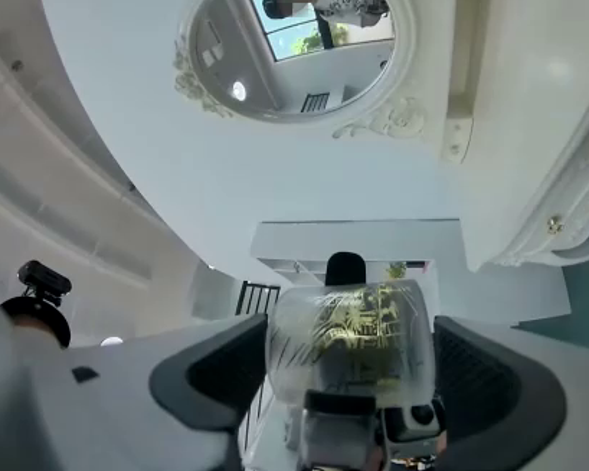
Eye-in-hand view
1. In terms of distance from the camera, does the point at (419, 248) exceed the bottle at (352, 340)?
Yes.
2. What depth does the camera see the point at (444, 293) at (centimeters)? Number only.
97.7
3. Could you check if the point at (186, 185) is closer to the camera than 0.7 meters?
No.
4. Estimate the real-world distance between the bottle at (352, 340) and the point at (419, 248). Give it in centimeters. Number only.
123.1
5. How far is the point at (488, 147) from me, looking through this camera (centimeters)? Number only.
34.0
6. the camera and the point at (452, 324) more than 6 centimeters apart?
Yes.
